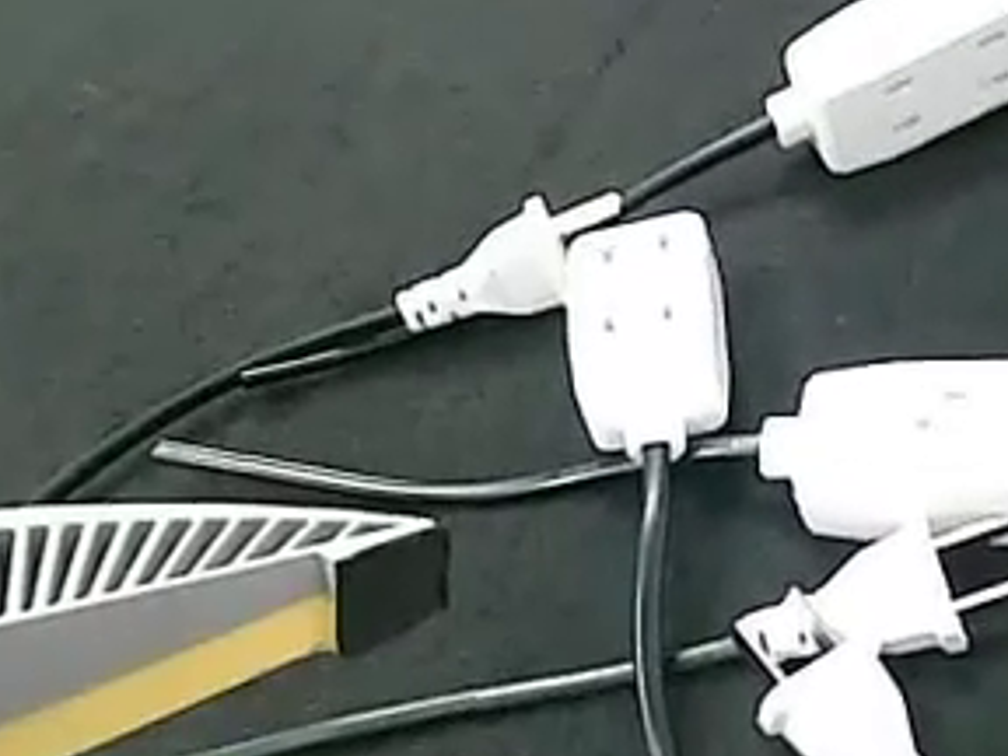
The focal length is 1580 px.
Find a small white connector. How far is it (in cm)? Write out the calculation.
Location: (649, 355)
Opposite edges: (567, 343), (727, 329)
Apparent span = sqrt((727 - 567)^2 + (343 - 329)^2) = 161 px
True span: about 3.1 cm
Depth = focal length * true span / apparent span = 1580 * 3.1 / 161 = 30.4 cm
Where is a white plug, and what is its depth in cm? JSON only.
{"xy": [922, 57], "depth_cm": 31.6}
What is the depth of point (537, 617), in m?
0.29
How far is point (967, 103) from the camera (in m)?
0.32
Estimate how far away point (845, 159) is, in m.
0.32
